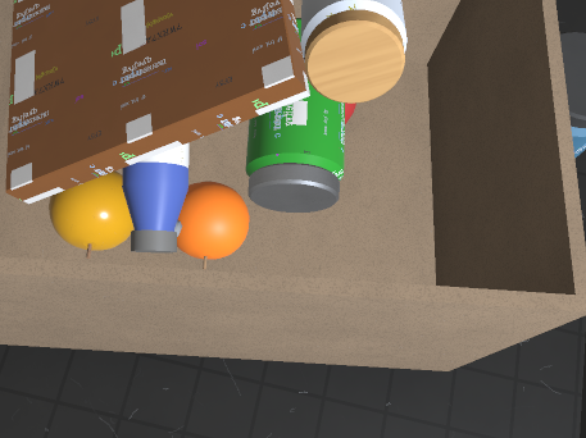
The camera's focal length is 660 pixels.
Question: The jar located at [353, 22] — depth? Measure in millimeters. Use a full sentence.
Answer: The estimated depth of the jar located at [353, 22] from the camera is 379 millimetres.

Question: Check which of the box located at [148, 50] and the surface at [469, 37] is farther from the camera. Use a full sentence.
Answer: In terms of distance to the camera, between the box located at [148, 50] and the surface at [469, 37] the larger belongs to the surface at [469, 37].

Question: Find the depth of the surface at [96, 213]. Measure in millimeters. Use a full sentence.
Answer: In camera coordinates, the surface at [96, 213] has a depth of 421 millimetres.

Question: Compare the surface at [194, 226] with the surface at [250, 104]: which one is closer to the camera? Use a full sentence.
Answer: In the depth comparison of the surface at [194, 226] and the surface at [250, 104], the closer one is the surface at [250, 104].

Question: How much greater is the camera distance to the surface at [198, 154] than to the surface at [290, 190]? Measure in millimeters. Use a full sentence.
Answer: Along the viewing axis, the surface at [198, 154] lies beyond the surface at [290, 190] by 129 millimetres.

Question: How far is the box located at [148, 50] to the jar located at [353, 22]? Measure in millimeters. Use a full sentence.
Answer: Taking depth into account, the box located at [148, 50] and the jar located at [353, 22] are 120 millimetres apart.

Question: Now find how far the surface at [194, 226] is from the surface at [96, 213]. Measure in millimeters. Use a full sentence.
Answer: The segment joining the surface at [96, 213] and the surface at [194, 226] has a length of 91 millimetres.

